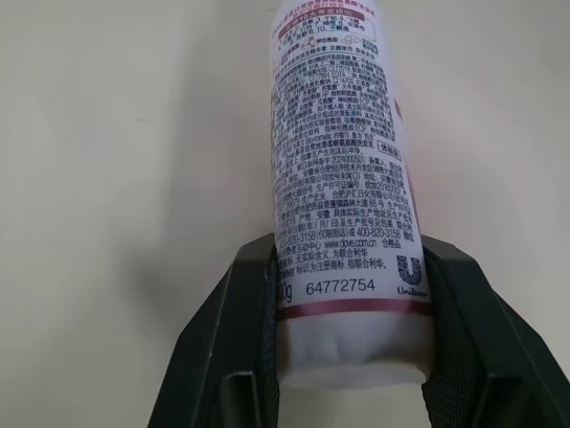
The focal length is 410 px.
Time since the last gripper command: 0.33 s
Give me the depth of the white tube seen at x=339, y=182. Answer in centimetres.
7.8 cm
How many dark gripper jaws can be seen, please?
There are two dark gripper jaws.
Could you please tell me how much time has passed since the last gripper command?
It has been 0.33 s since the last gripper command.
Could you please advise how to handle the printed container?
Grip its sides gently, without squeezing hard
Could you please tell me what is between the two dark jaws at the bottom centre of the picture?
A white bottle or tube with printed text
